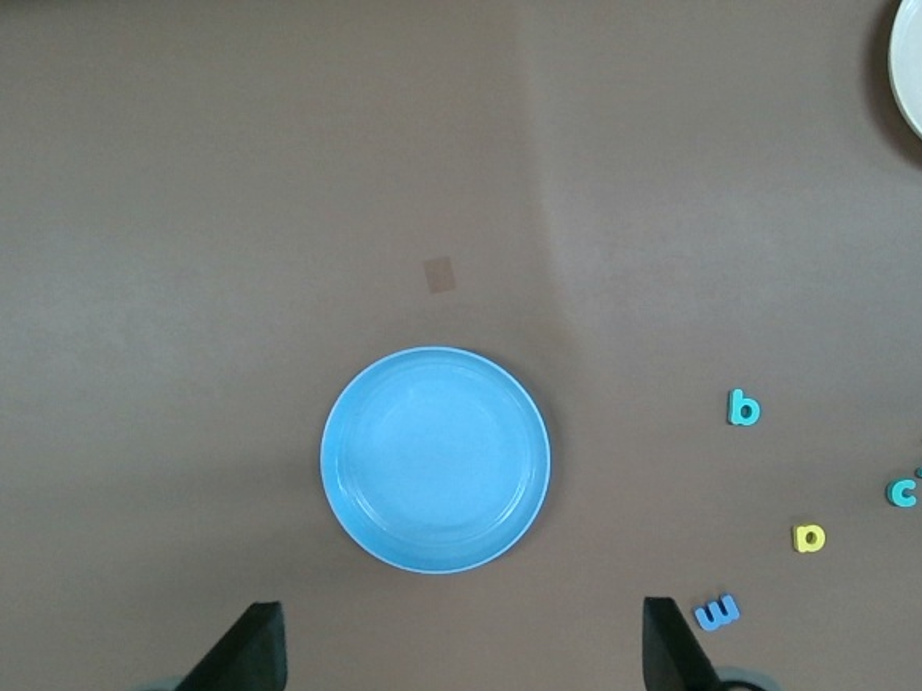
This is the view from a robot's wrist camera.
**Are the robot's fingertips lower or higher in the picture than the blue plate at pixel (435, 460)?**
Lower.

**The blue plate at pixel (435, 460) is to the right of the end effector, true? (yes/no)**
no

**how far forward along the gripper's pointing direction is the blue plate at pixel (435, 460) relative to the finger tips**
Approx. 373 millimetres.

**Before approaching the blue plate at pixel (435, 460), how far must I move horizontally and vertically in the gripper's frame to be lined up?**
Left by 52 millimetres, down by 40 millimetres.

